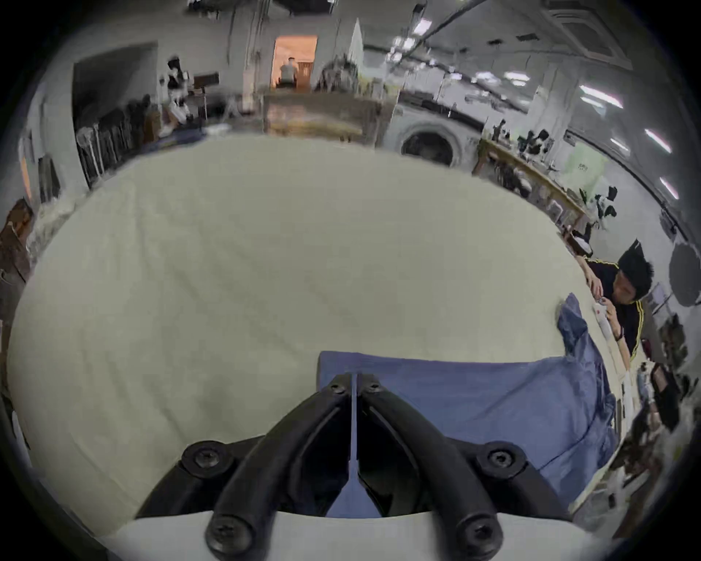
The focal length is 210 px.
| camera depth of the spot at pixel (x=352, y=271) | 26 cm. |
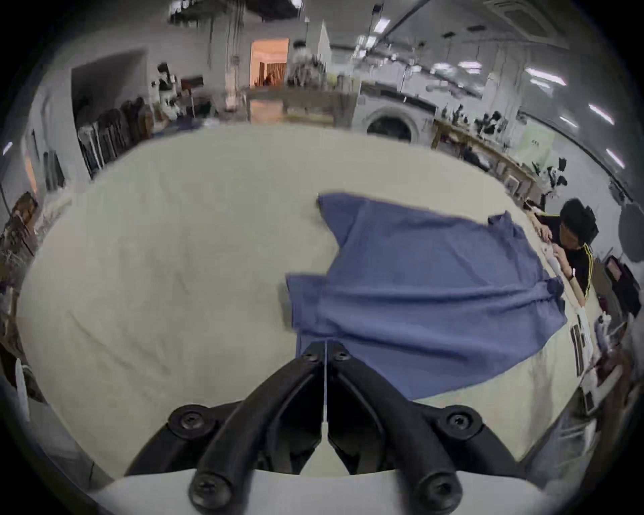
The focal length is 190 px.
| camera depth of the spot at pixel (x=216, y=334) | 16 cm. |
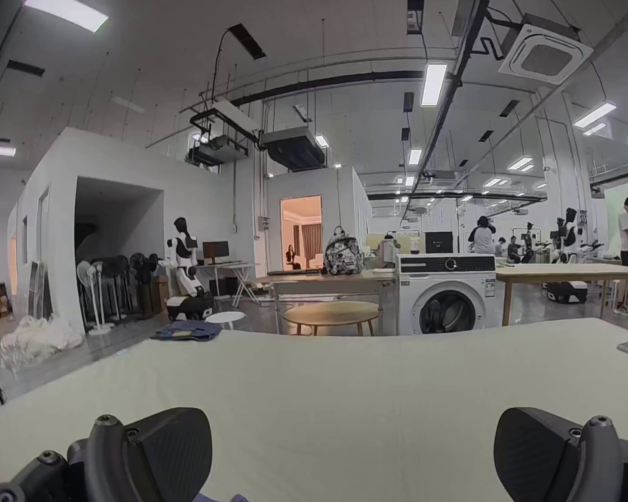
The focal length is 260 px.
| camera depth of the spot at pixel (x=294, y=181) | 686 cm. |
